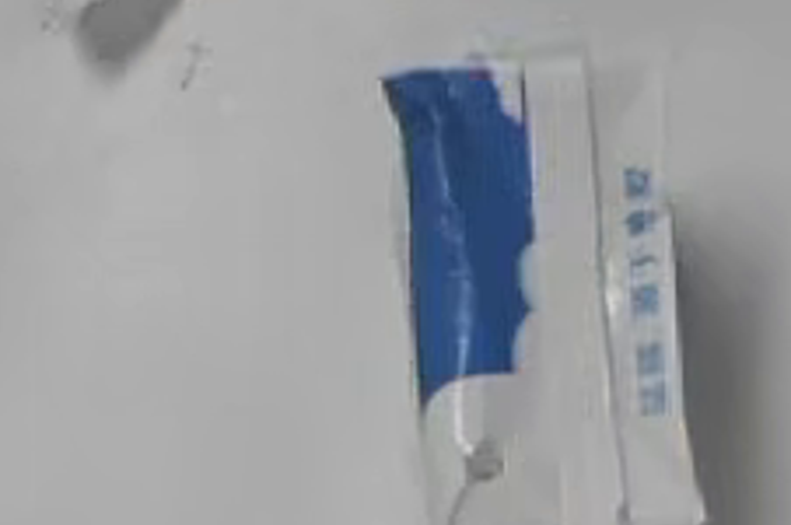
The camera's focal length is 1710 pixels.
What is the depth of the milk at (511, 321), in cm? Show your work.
Actual size ≈ 3.4 cm
Edge pixels: (409, 332), (677, 304)
Apparent size = √((677 − 409)² + (332 − 304)²) = 269 px
Distance from the camera = focal length × actual size / apparent size = 1710 × 3.4 / 269 = 21.6 cm
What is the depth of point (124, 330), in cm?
31.0
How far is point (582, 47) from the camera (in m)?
0.32
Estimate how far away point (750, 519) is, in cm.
31.1
